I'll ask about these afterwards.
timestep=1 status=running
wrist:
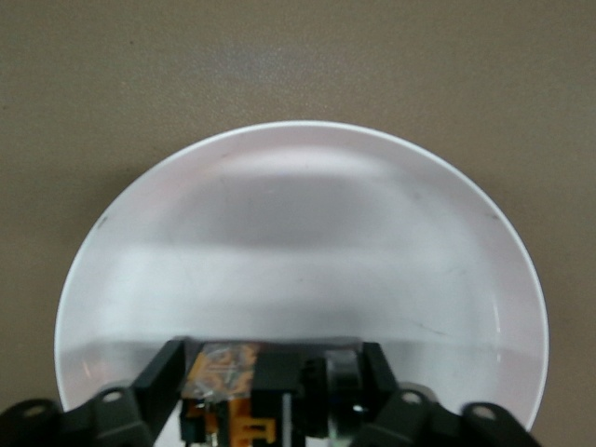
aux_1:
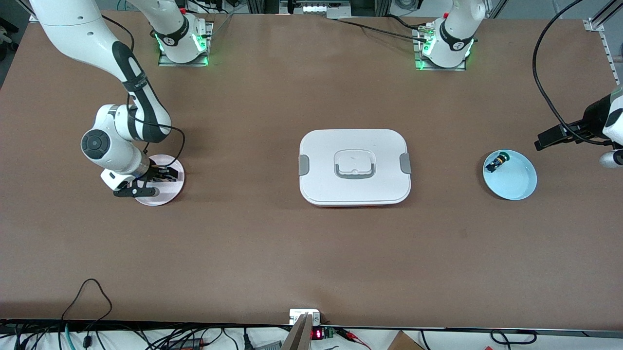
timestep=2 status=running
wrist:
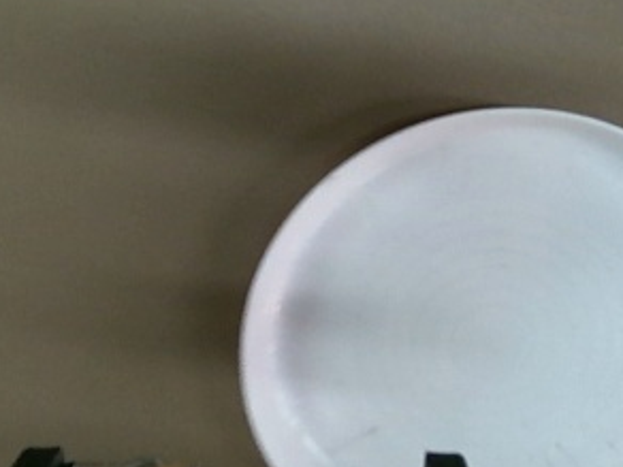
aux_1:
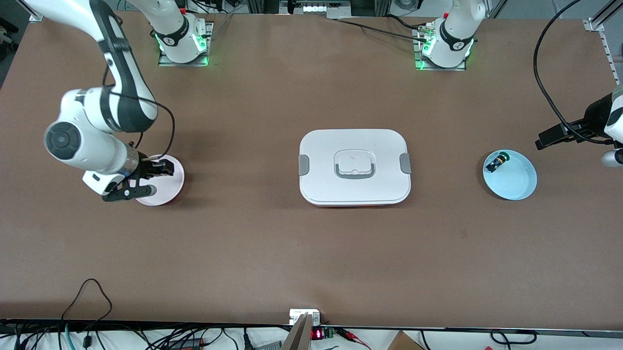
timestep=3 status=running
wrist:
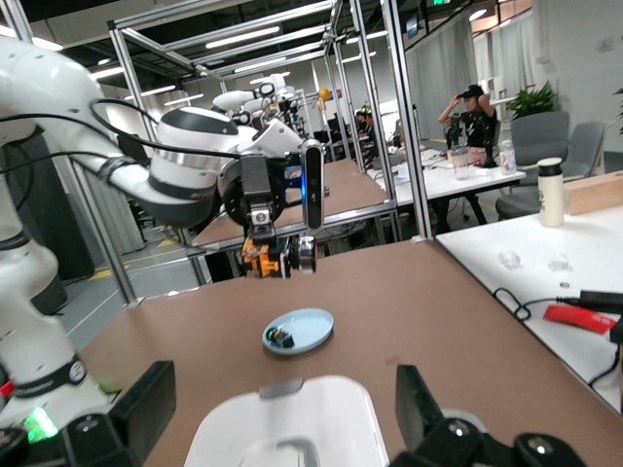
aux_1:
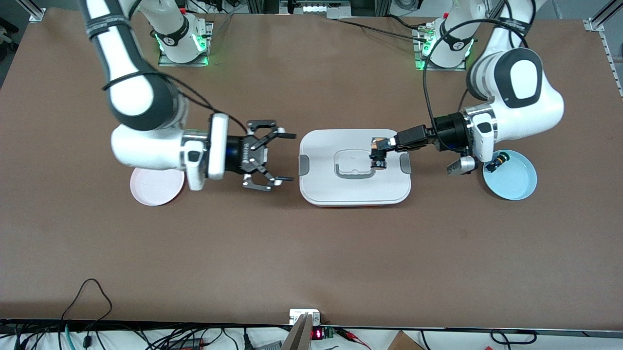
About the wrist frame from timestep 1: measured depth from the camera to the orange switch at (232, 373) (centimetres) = 13
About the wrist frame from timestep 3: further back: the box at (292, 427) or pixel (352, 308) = pixel (352, 308)
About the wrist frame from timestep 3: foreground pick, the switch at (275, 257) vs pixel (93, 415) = pixel (93, 415)
